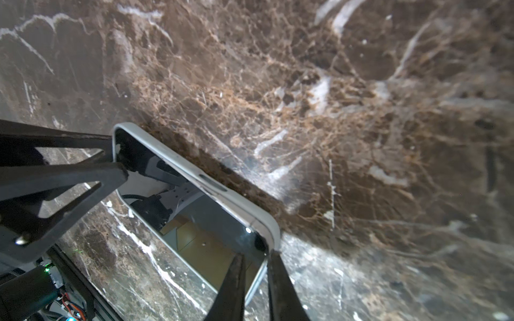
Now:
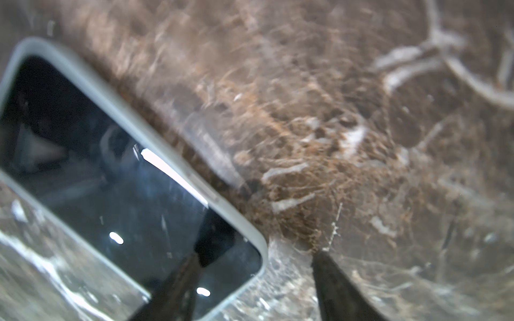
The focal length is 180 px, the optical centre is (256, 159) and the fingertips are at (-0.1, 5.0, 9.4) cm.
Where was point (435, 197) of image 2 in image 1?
[445, 125]
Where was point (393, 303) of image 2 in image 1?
[439, 276]
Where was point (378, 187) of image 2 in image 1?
[364, 132]
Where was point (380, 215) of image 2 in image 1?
[378, 163]
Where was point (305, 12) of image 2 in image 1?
[246, 10]
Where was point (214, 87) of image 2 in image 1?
[205, 96]
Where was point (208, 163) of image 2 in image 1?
[214, 154]
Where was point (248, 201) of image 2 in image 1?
[249, 177]
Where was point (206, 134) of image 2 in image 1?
[208, 131]
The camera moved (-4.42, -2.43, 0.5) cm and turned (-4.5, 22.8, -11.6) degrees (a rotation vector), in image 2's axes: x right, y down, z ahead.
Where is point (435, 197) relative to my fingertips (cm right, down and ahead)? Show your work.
In image 1: (445, 125)
Lens distortion: small
Without the rotation = (445, 125) rotated by (4.5, -22.8, 11.6) degrees = (339, 144)
Disparity in x = 339 − 435 = -96 px
Pixels from centre = 339 − 256 = 83 px
Depth = (focal length × move right − pixels from centre × move ahead) ÷ disparity = (180 × (-4.42) − 83 × 0.5) ÷ (-96) = (-795.6 − 41.5) ÷ (-96) = -837.1 ÷ (-96) = 8.7 cm
Right of the camera = (x − centre x) × depth ÷ focal length = (435 − 256) × 8.7 ÷ 180 = 8.7 cm
Down from the camera = (y − centre y) × depth ÷ focal length = (197 − 159) × 8.7 ÷ 180 = 1.8 cm
From the fingertips = (right, down, depth) − fingertips = (8.7, 1.8, 8.7) − (-0.1, 5.0, 9.4) = (8.8, -3.2, -0.7) cm
Between the fingers? no
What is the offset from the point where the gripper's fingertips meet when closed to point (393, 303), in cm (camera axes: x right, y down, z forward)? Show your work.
In image 1: (439, 276)
Lens distortion: small
Without the rotation = (439, 276) rotated by (4.5, -22.8, 11.6) degrees = (310, 253)
Disparity in x = 310 − 393 = -83 px
Pixels from centre = 310 − 256 = 54 px
Depth = (focal length × move right − pixels from centre × move ahead) ÷ disparity = (180 × (-4.42) − 54 × 0.5) ÷ (-83) = (-795.6 − 27) ÷ (-83) = -822.6 ÷ (-83) = 9.9 cm
Right of the camera ≈ 7.5 cm
Down from the camera ≈ 7.5 cm
From the fingertips = (right, down, depth) − fingertips = (7.5, 7.5, 9.9) − (-0.1, 5.0, 9.4) = (7.6, 2.5, 0.5) cm
Between the fingers? no
